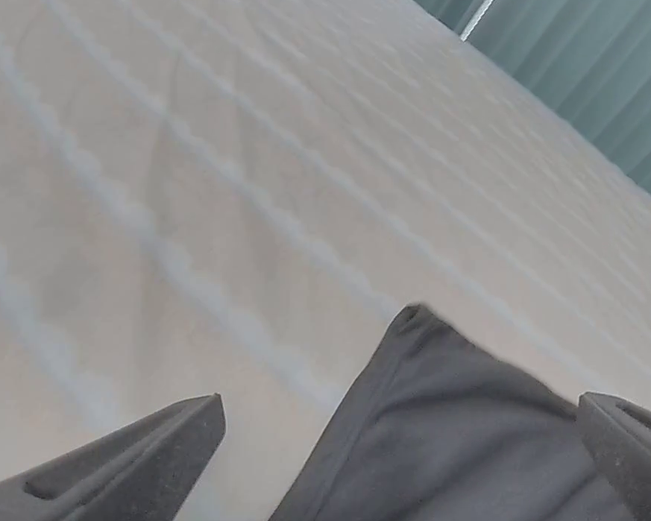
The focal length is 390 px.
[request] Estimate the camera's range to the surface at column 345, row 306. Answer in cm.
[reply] Somewhere near 24.3 centimeters.
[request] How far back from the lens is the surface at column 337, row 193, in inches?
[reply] 12.0 inches, roughly.
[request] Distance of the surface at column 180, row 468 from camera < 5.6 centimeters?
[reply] No
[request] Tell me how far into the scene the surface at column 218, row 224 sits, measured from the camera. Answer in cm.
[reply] I'd estimate 24.0 centimeters.
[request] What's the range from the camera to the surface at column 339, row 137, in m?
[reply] Somewhere near 0.356 meters.
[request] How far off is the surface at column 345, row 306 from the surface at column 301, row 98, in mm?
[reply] They're about 232 millimeters apart.
